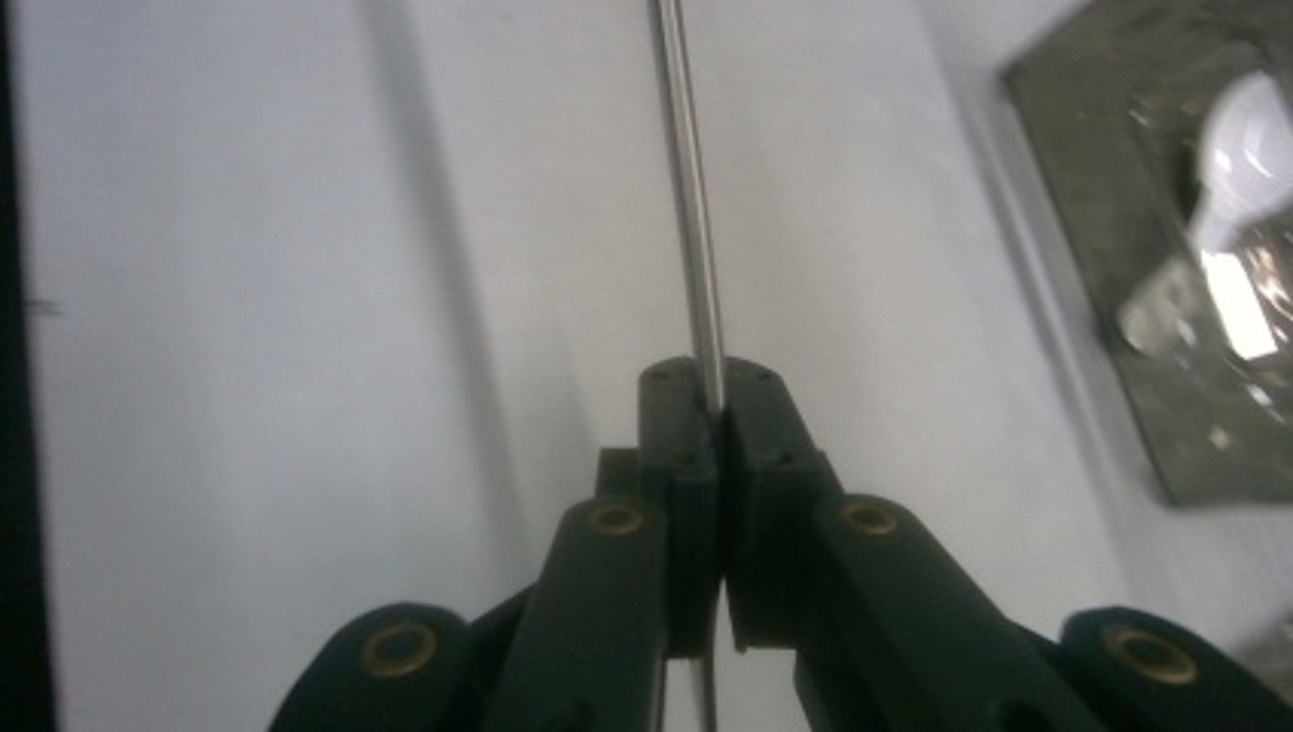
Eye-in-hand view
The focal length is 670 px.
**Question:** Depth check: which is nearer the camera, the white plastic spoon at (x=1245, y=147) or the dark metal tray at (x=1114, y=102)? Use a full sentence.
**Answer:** Weighing the white plastic spoon at (x=1245, y=147) against the dark metal tray at (x=1114, y=102) for camera distance, the nearer is the white plastic spoon.

